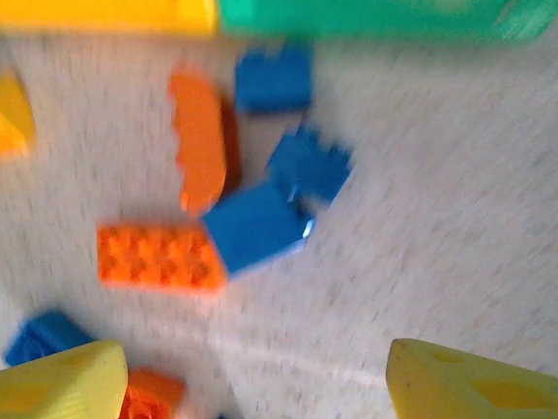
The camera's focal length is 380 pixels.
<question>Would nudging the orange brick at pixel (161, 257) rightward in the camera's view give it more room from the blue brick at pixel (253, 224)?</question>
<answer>no</answer>
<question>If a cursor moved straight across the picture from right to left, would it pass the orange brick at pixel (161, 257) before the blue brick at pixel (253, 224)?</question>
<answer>no</answer>
